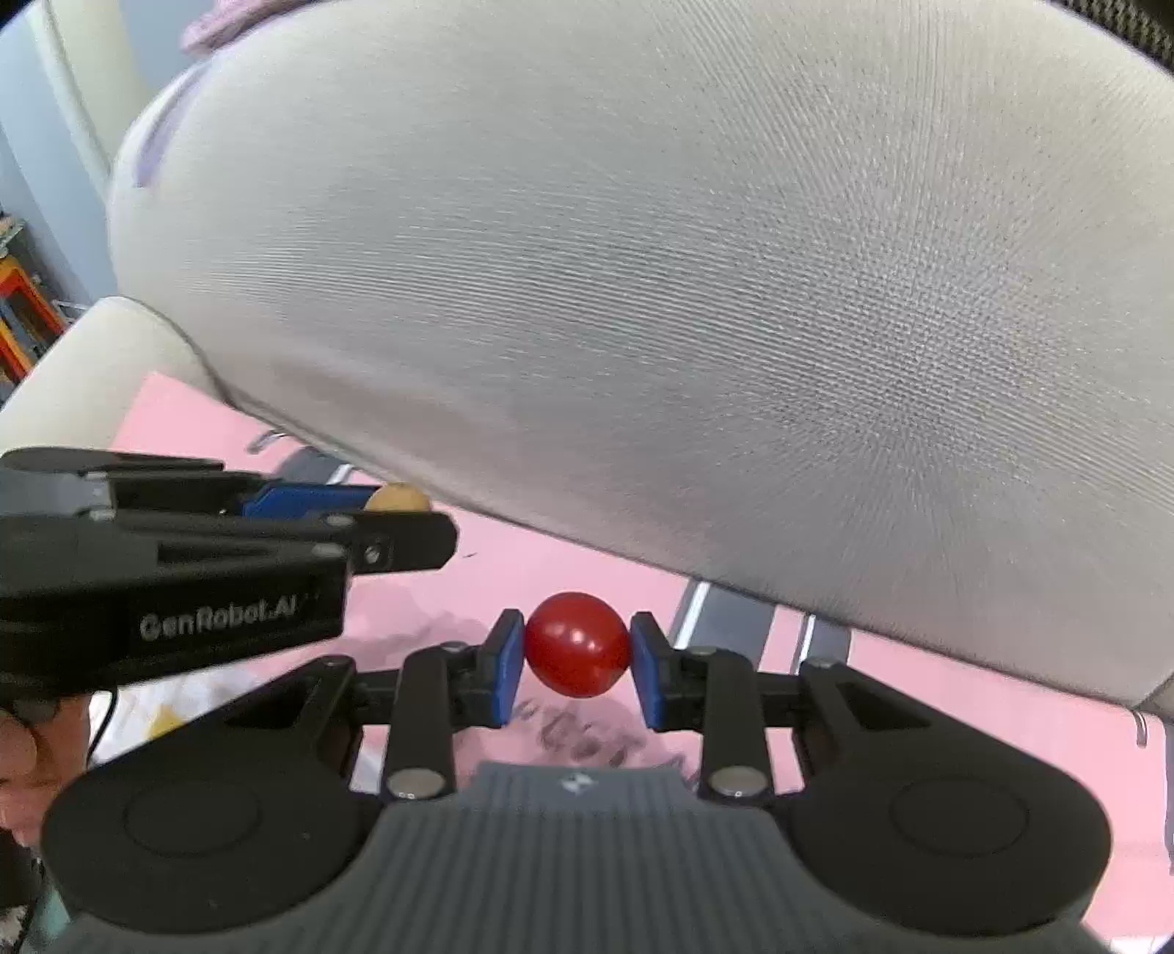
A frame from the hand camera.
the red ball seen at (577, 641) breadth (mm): 28
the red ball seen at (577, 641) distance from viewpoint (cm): 13.4
